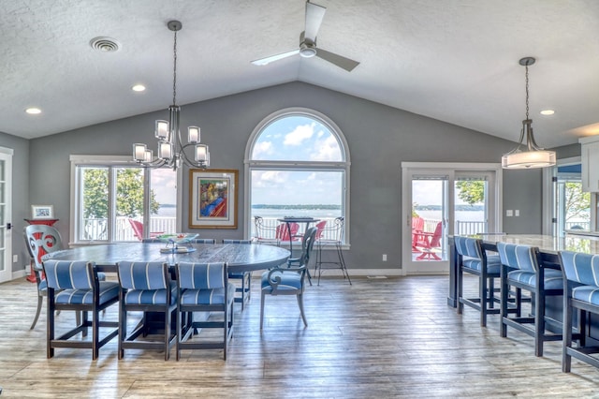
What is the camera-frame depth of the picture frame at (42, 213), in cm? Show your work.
Edges: (31, 212), (53, 211)
Actual size across the line of sight ≈ 35.3 cm
Size in the image = √((53 - 31)² + (212 - 211)²) = 22 px
Focal length ≈ 330 px
Distance from the camera = focal length · actual size / size in the image = 330 · 35.3 / 22 = 529.5 cm
